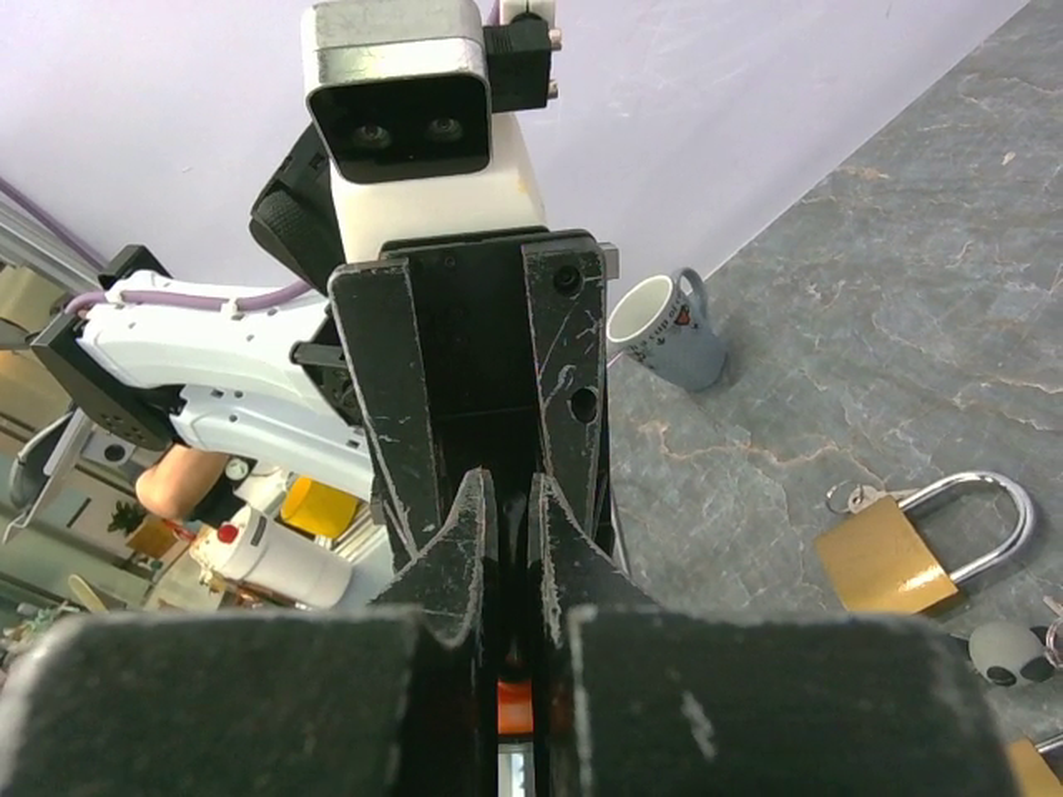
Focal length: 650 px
- breadth of the padlock at pixel (x=881, y=565) (millimeters): 52
- the padlock at pixel (x=881, y=565) long side (millimeters): 99
